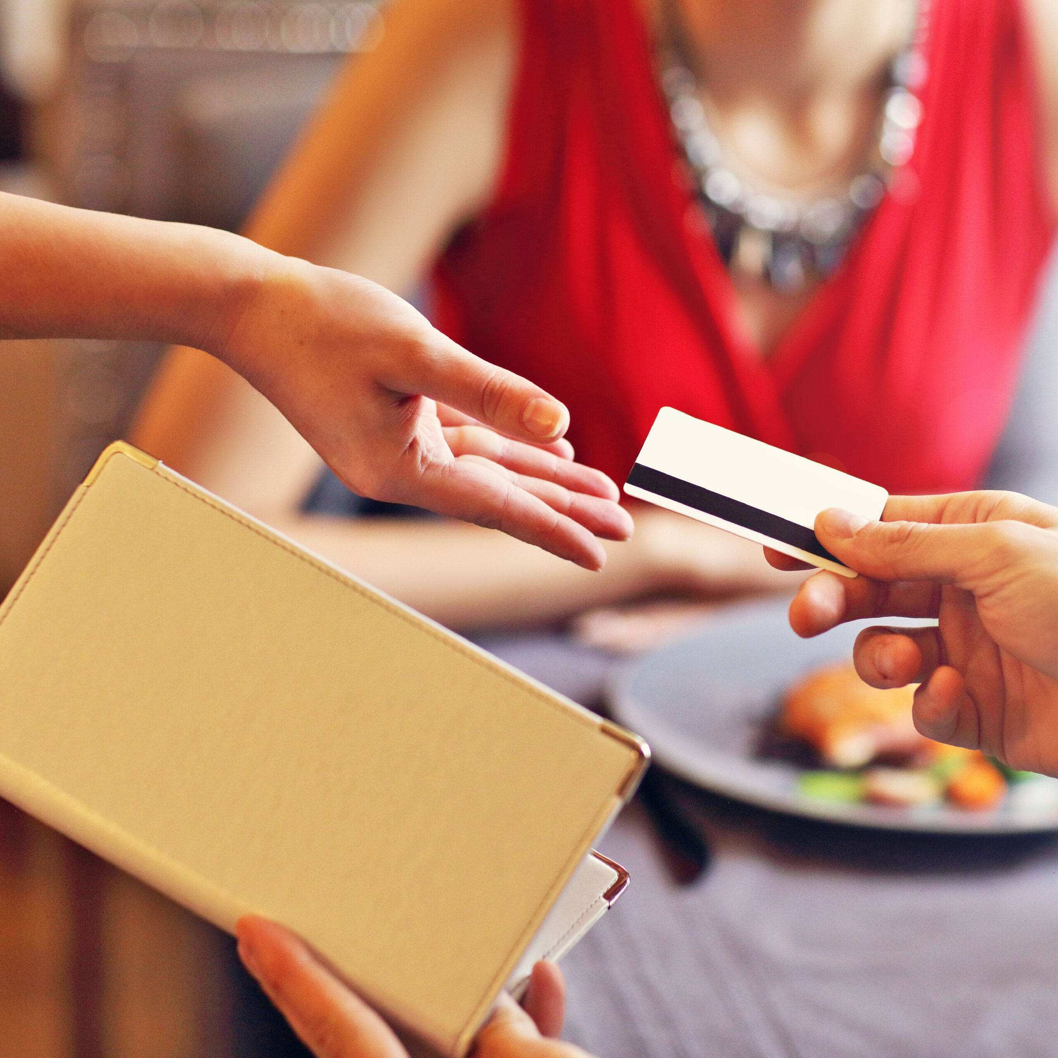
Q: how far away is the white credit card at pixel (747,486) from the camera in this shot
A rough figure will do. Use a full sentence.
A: The white credit card at pixel (747,486) sits 56 centimetres from the camera.
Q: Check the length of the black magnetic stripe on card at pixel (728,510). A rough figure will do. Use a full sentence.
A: The overall length of the black magnetic stripe on card at pixel (728,510) works out to 8 centimetres.
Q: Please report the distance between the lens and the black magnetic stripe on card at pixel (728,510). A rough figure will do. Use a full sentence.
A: The picture puts the black magnetic stripe on card at pixel (728,510) at a depth of 56 centimetres.
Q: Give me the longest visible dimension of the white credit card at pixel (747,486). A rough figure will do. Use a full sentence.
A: The longest measurement of the white credit card at pixel (747,486) is around 9 centimetres.
